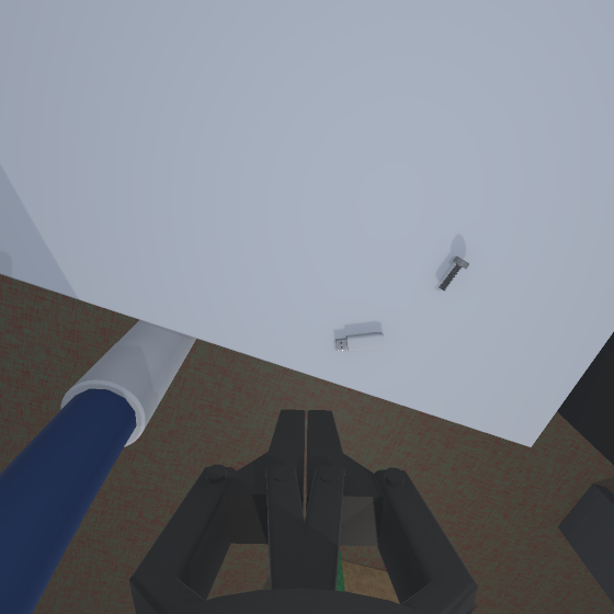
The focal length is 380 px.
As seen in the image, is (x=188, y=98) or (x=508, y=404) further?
(x=508, y=404)

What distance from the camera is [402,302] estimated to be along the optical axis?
0.401m

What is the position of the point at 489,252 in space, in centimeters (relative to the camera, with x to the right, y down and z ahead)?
(18.3, -5.4, 38.5)

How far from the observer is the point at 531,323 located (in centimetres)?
41.3

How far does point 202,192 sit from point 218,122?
0.062 metres

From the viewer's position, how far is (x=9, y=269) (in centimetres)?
37.9

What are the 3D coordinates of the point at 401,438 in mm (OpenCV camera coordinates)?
(336, 464, 1362)

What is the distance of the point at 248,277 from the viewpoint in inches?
15.26

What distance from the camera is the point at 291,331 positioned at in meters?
0.409

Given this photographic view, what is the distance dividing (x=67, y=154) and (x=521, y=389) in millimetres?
525

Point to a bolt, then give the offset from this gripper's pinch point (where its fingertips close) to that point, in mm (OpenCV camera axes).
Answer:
(454,272), offset (146, -72, 262)

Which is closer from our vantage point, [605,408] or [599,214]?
[599,214]

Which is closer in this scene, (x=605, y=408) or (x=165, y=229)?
(x=165, y=229)

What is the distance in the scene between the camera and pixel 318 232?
1.226 feet

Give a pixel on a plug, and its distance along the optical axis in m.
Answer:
(361, 341), 0.405 m

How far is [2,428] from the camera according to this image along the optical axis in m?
1.306

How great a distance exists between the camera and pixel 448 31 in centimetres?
31.9

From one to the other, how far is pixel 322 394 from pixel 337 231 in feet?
3.240

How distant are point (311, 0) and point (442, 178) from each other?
0.599 ft
